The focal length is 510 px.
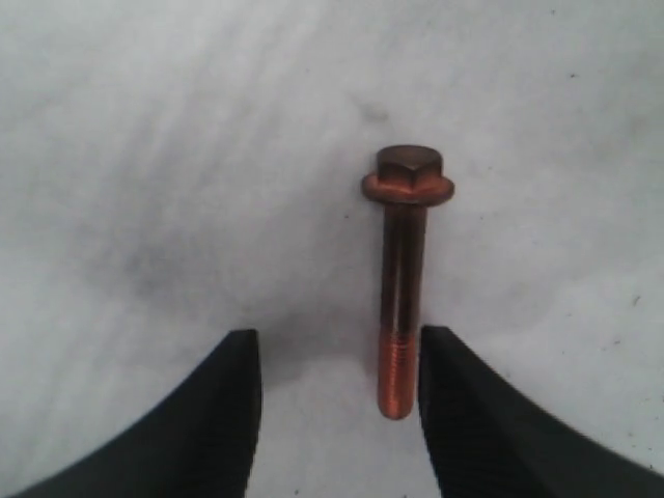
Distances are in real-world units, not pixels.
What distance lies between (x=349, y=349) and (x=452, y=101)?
0.225 feet

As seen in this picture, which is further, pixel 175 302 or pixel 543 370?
pixel 543 370

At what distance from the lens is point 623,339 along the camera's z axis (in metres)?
0.156

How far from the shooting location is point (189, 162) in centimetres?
11.2

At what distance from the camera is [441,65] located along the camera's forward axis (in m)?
0.117

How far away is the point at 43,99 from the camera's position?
0.102 m

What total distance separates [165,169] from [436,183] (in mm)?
59

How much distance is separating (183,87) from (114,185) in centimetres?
2.6

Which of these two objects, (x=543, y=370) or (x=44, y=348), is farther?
(x=543, y=370)

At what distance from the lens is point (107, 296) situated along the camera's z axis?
11.8 cm

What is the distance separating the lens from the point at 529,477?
0.063m

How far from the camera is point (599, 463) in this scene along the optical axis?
0.216 feet

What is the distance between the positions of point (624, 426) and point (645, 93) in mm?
108

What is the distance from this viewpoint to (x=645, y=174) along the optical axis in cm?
13.8

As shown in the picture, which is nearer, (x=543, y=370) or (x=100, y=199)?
(x=100, y=199)

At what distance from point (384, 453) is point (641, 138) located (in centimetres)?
11.2

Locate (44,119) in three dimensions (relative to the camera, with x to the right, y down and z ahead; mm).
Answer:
(-58, -21, 103)

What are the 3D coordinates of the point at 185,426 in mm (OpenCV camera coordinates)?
(-22, 30, 77)

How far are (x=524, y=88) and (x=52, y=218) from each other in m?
0.110

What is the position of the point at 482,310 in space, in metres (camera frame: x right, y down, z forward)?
(0.041, 0.023, 0.142)

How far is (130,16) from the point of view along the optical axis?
0.330ft
